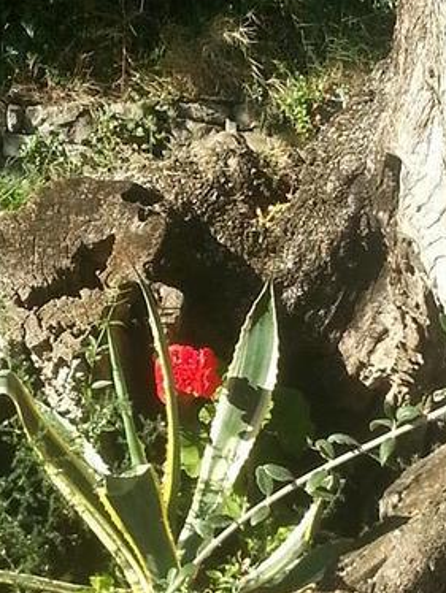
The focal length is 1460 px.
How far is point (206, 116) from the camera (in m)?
6.543
